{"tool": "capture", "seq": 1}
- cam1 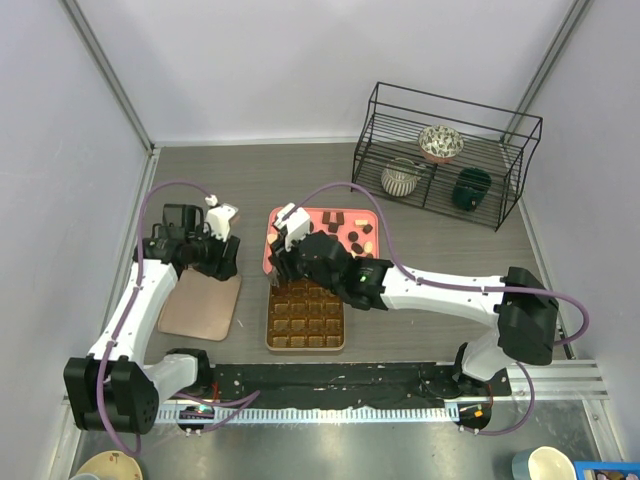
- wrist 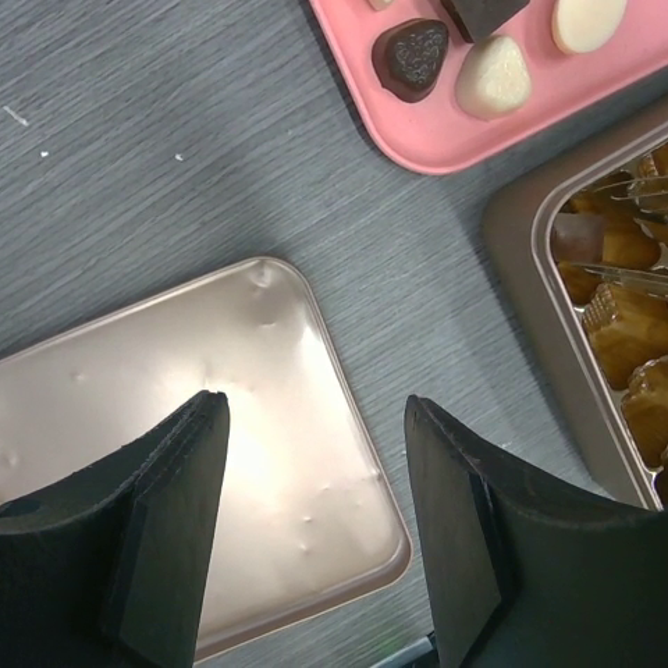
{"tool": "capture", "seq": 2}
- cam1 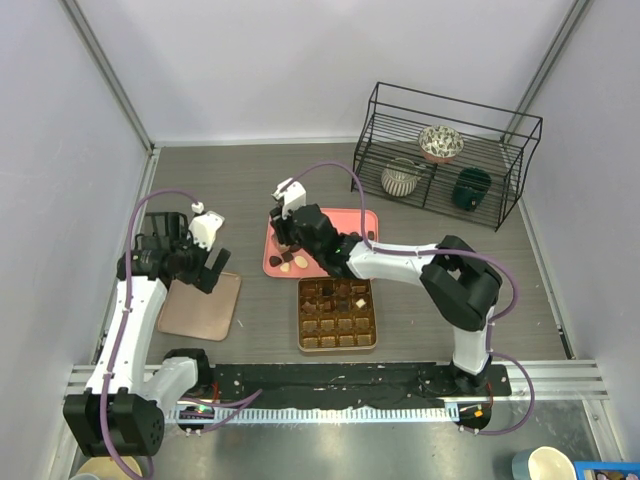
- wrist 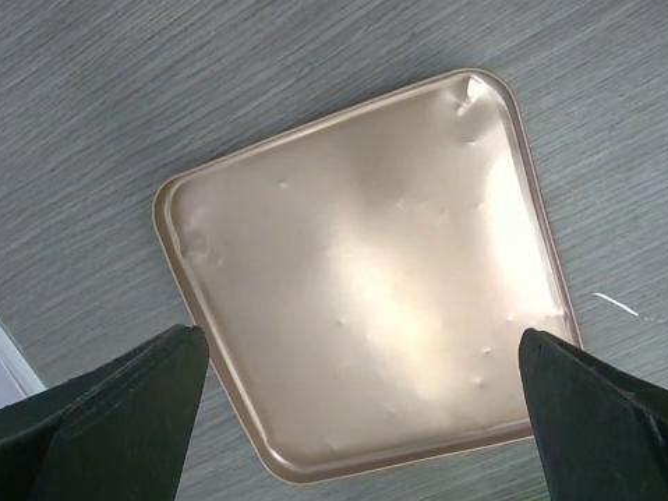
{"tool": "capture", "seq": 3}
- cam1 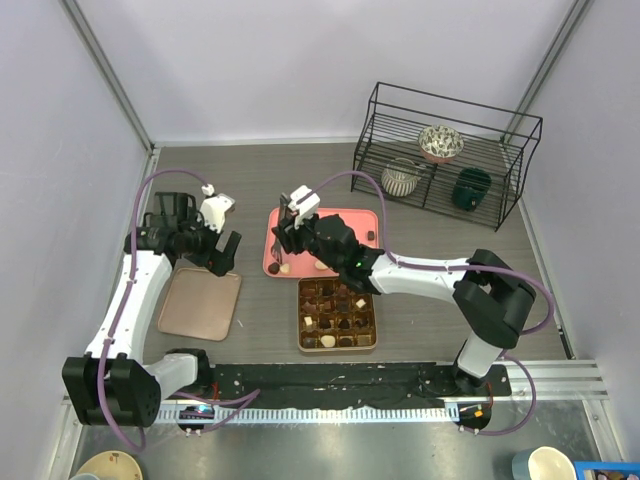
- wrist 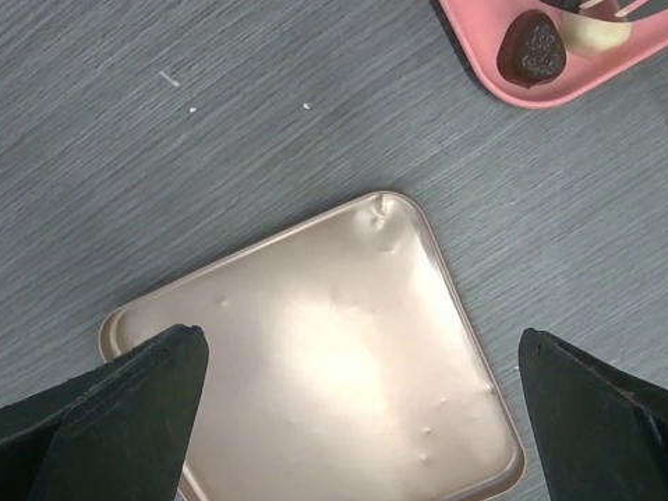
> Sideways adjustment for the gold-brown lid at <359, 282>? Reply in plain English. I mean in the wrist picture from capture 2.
The lateral move that lines the hand up with the gold-brown lid at <359, 282> is 0.3 cm left.
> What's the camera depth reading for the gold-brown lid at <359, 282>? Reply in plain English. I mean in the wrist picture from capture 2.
The range from the camera to the gold-brown lid at <359, 282> is 28.2 cm.
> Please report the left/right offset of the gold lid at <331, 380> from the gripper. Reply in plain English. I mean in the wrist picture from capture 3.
To be in line with the gold lid at <331, 380>, the fingertips should slide 1.9 cm left.
